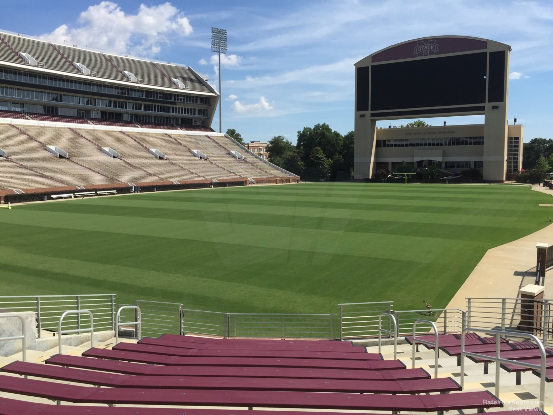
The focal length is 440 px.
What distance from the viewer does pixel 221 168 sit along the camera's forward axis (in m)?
74.7

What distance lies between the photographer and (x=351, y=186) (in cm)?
7131

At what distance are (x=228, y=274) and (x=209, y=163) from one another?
198 ft

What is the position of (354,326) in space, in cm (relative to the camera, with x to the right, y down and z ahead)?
(201, 306, 1132)

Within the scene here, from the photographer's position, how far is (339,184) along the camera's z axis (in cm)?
7819

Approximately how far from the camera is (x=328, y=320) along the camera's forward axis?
12438mm

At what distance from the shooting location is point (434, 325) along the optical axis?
6.01m

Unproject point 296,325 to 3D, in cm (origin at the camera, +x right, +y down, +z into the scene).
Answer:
(57, 331, 1234)

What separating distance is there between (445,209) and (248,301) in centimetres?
2763

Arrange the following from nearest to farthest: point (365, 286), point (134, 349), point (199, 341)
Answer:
1. point (134, 349)
2. point (199, 341)
3. point (365, 286)

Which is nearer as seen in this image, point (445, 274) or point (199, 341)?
point (199, 341)

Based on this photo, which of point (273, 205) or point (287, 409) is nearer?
point (287, 409)

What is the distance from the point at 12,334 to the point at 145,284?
7634mm

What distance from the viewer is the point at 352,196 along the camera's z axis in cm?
5019

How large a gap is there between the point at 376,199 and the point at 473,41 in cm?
4602

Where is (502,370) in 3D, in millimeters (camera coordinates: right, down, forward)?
(3661, 2630, 7113)

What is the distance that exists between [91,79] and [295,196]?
1769 inches

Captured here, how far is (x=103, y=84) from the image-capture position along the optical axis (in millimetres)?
77250

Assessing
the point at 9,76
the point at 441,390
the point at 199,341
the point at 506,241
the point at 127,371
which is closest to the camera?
the point at 441,390

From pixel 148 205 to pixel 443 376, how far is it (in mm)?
36567

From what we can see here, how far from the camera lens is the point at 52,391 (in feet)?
15.3

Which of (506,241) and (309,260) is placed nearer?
(309,260)

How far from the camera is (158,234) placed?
2520 centimetres
